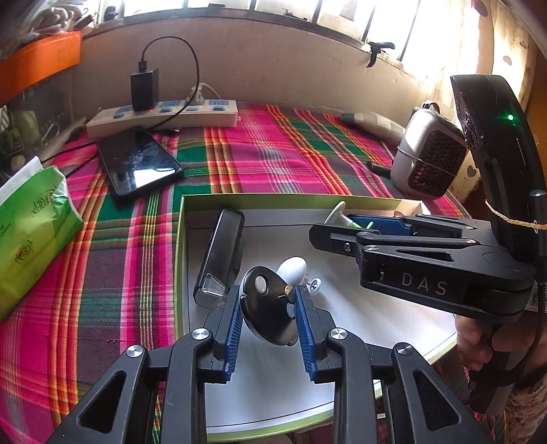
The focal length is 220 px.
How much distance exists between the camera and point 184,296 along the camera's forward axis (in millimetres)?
115

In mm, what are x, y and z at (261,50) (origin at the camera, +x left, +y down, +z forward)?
(22, -368, 366)

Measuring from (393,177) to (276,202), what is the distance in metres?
0.215

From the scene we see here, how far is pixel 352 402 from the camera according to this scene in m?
0.042

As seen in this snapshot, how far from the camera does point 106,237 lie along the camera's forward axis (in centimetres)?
14.5

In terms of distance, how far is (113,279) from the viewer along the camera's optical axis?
0.124 metres

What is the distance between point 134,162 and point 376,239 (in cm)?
24.0

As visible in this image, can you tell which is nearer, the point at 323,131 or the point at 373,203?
the point at 373,203

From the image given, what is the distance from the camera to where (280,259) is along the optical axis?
0.539 ft

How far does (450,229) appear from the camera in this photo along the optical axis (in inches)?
4.63

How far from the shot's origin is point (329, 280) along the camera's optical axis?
16.1 cm

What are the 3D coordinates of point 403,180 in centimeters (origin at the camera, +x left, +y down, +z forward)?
(-18.4, -6.1, 27.2)

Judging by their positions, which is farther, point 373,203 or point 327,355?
point 373,203

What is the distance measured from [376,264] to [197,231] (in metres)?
0.129

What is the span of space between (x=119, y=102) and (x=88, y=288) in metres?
0.433

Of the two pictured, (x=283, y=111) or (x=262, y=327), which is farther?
(x=283, y=111)

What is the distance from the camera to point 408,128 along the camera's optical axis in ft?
0.787

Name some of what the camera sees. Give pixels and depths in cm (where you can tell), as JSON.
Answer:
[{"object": "green tissue pack", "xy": [25, 236]}, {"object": "phone", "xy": [140, 164], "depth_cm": 20.2}]
